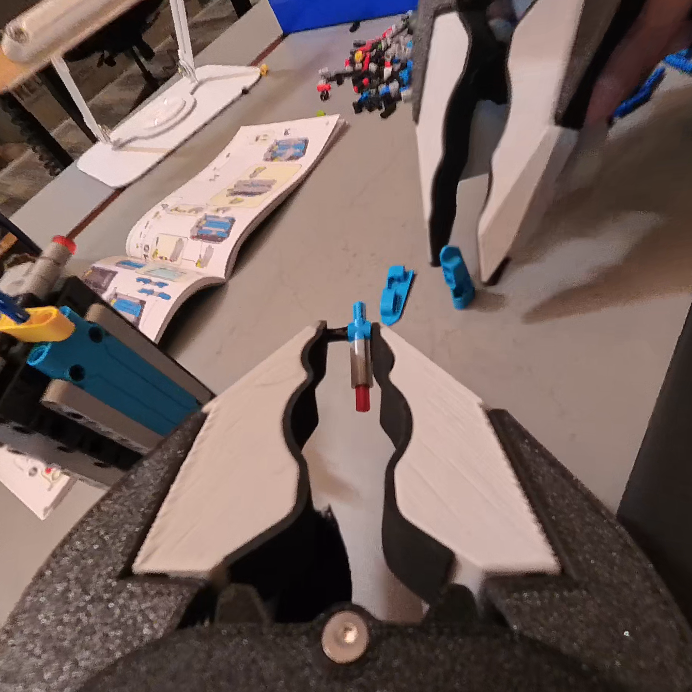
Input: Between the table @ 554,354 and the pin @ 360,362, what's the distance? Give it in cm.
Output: roughly 10.2 cm
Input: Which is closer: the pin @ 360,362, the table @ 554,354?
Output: the pin
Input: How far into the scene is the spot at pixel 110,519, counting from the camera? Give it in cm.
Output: roughly 6.9 cm
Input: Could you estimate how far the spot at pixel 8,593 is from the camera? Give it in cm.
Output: roughly 21.1 cm
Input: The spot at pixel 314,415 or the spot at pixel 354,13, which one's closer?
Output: the spot at pixel 314,415
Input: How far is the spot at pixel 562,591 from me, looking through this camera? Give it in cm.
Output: roughly 5.8 cm
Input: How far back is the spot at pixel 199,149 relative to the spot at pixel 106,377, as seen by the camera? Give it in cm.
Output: roughly 30.1 cm
